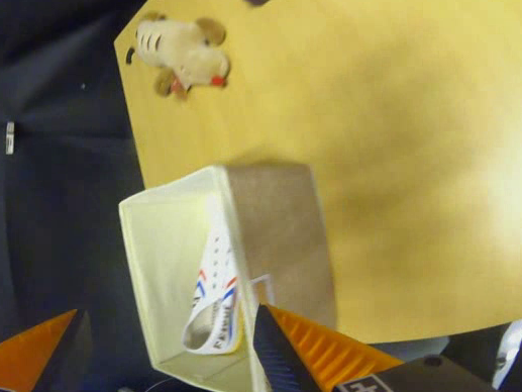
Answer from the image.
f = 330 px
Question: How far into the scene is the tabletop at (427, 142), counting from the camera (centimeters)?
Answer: It's about 32.8 cm away.

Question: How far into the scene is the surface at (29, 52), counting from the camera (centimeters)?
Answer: It's about 66.3 cm away.

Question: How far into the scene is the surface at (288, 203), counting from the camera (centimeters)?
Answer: It's about 34.0 cm away.

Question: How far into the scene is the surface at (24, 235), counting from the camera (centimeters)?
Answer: It's about 75.4 cm away.

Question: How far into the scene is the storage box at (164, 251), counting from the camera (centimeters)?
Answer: It's about 42.9 cm away.

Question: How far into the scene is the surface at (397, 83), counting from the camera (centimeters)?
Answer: It's about 33.8 cm away.

